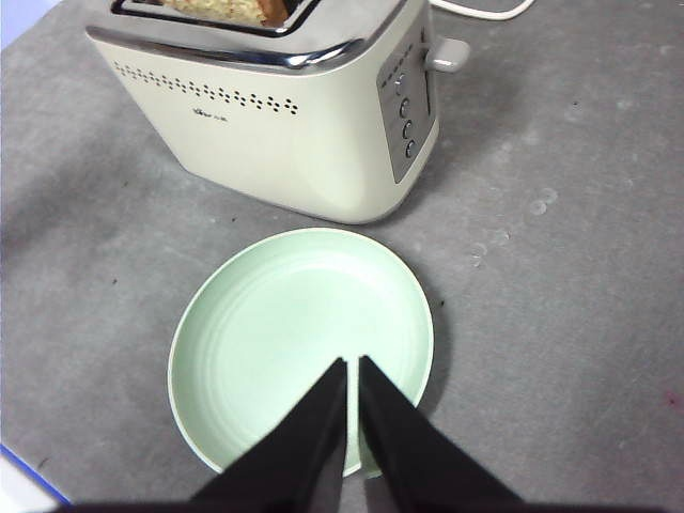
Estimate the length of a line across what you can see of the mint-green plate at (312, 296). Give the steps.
Actual size ≈ 19.6 cm
Edges: (172, 346), (430, 355)
Size in pixels = √((430 - 172)² + (355 - 346)²) = 258 px
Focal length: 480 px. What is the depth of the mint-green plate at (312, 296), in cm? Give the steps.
Depth = focal length · actual size / size in pixels = 480 · 19.6 / 258 = 36.5 cm
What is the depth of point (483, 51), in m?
0.520
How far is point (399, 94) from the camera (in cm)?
33.2
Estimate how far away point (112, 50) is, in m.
0.350
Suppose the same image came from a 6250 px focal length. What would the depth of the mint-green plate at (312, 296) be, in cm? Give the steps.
Depth = focal length · actual size / size in pixels = 6250 · 19.6 / 258 = 474.8 cm
